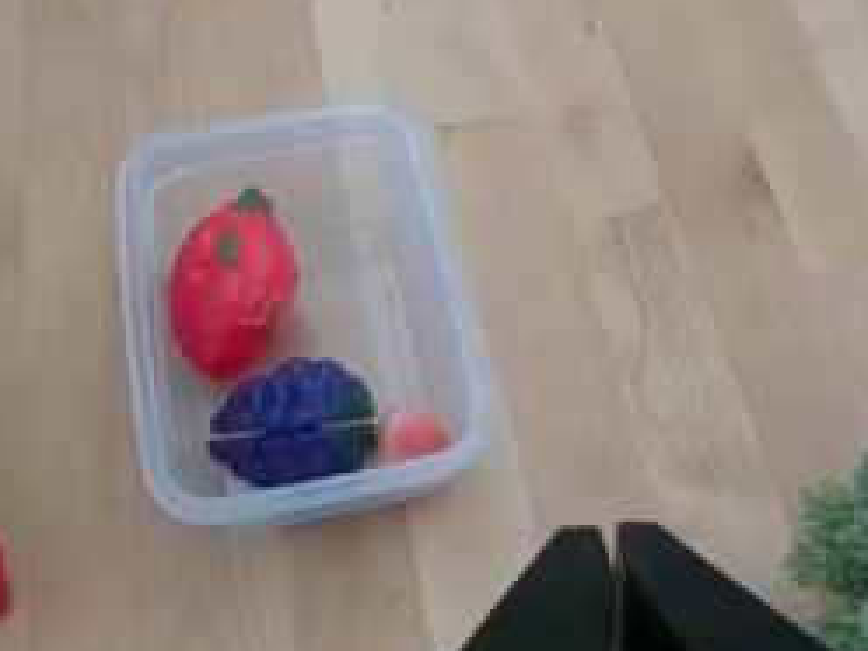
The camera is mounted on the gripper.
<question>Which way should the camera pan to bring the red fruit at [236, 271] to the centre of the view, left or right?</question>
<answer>left</answer>
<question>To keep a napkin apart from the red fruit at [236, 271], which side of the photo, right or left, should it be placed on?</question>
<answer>right</answer>
